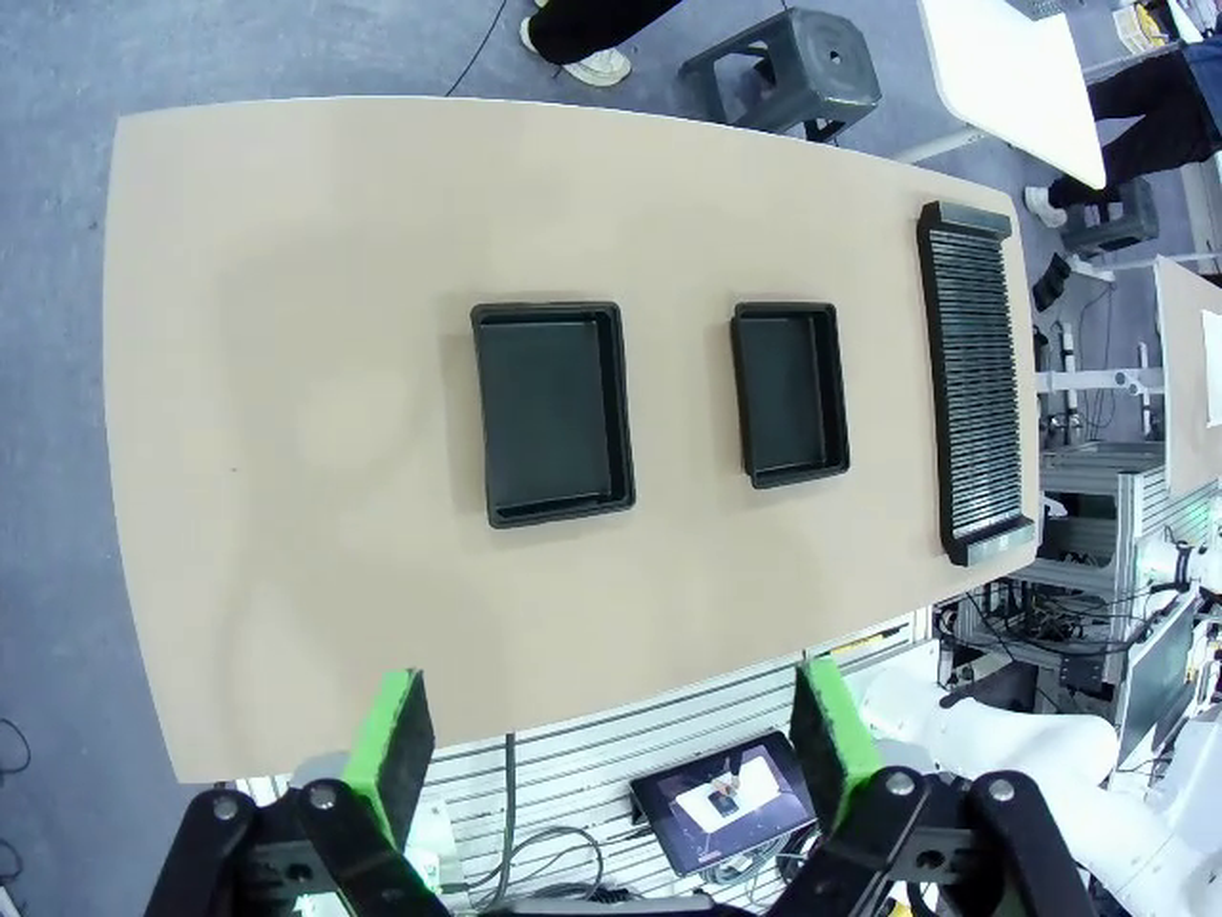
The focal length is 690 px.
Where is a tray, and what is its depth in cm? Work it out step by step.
Position in the image: (554, 396)
Endpoints: (545, 305), (562, 518)
Size in pixels = √((562 − 545)² + (518 − 305)²) = 214 px
Physical size ≈ 18.8 cm
Depth = focal length × physical size / size in pixels = 690 × 18.8 / 214 = 60.6 cm
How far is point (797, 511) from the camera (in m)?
0.748
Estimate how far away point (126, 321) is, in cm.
45.9
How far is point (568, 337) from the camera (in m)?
0.623
